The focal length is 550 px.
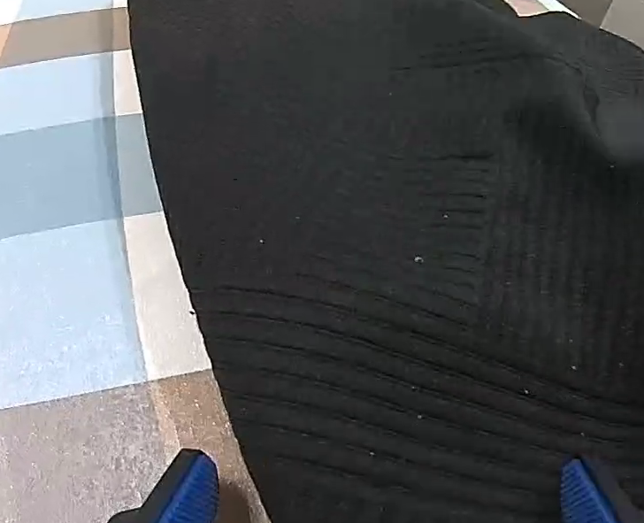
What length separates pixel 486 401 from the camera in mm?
137

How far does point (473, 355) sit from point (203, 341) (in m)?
0.08

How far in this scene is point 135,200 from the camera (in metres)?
0.20

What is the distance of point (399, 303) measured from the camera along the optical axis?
152 mm

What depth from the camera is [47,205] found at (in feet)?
0.63

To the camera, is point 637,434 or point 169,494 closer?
point 169,494

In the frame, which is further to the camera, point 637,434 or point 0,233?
point 0,233

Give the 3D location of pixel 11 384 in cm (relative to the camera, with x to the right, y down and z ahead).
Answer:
(-9.4, 3.4, 14.1)

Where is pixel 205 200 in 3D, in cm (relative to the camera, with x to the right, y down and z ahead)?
(-3.9, -2.1, 17.9)

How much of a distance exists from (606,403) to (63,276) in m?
0.18

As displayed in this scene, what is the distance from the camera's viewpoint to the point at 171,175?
19.2 cm

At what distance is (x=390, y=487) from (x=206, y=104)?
0.16m

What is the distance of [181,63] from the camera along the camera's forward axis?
0.742 ft

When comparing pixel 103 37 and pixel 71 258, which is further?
pixel 103 37

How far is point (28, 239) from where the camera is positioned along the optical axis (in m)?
0.18

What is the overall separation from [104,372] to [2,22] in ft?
0.93

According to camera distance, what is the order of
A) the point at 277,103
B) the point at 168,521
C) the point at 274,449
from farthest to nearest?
the point at 277,103, the point at 274,449, the point at 168,521

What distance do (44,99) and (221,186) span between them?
131 mm

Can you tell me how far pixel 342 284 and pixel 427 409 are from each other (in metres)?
0.04

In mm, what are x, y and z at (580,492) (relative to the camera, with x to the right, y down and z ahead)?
(53, 47, 97)

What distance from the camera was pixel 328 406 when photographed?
0.436 feet

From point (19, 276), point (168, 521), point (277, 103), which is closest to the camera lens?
point (168, 521)

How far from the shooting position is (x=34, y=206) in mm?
190
